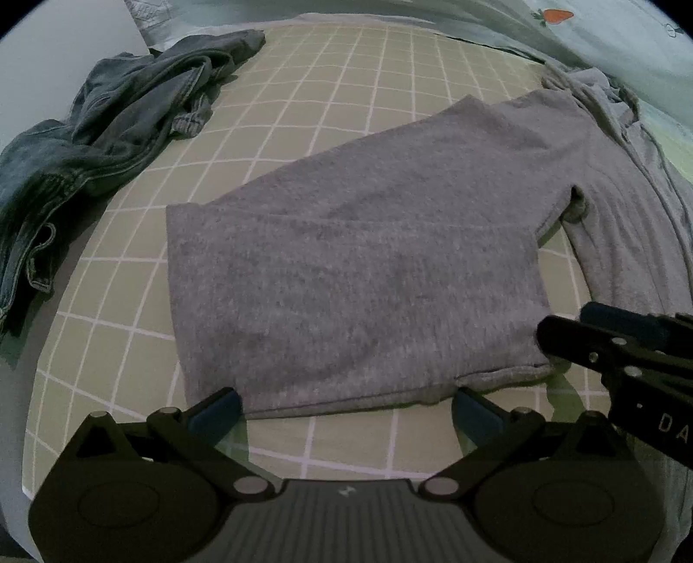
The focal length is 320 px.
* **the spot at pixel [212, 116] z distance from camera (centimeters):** 24.8
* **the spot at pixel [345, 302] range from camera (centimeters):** 15.6
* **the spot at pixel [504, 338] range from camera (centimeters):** 14.3
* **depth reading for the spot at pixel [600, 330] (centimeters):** 10.2
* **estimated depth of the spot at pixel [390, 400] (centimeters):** 14.3
